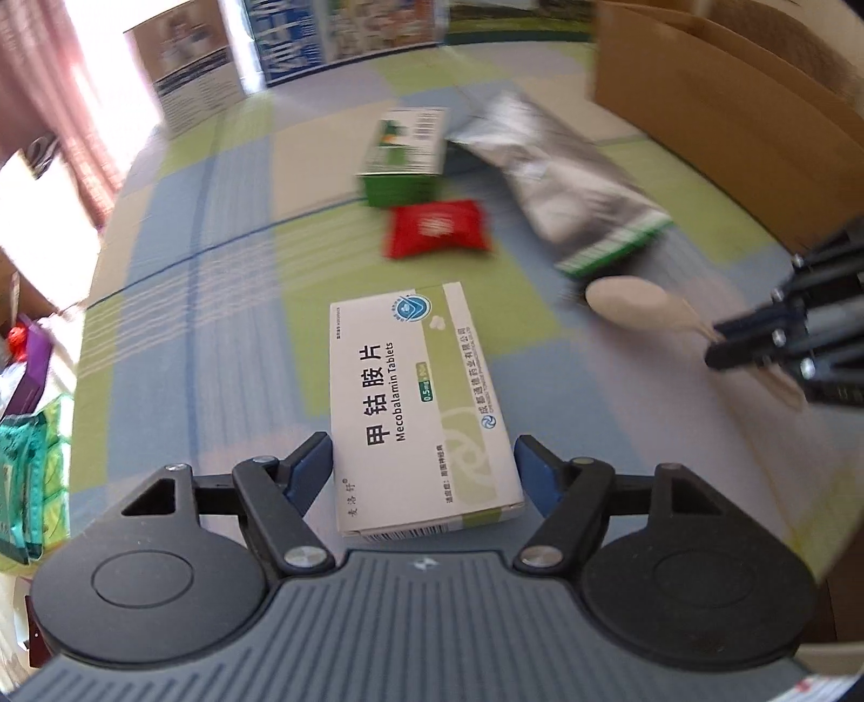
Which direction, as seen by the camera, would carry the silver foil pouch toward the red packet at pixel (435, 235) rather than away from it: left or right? left
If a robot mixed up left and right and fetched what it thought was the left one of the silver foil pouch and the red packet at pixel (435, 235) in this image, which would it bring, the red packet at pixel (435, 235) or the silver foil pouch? the silver foil pouch
